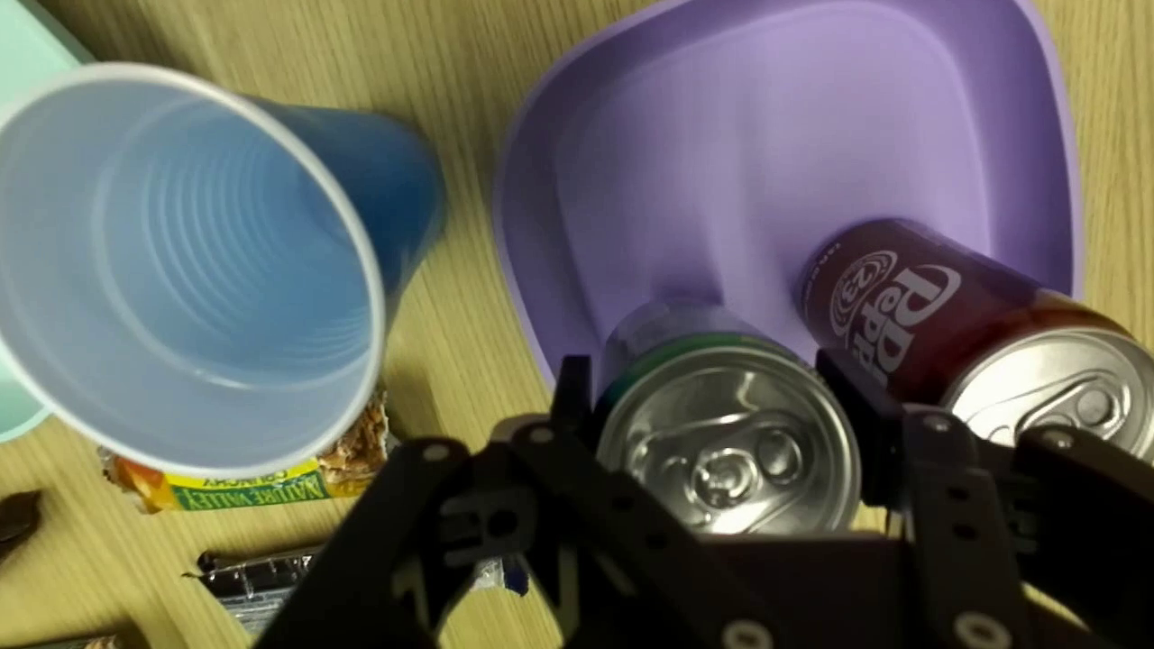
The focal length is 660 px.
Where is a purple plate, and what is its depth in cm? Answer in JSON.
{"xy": [746, 123], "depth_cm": 23.4}
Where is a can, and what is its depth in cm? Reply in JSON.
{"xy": [727, 434], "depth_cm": 14.4}
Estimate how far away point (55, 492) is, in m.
0.309
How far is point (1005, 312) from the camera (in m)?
0.158
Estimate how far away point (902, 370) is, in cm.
17.5
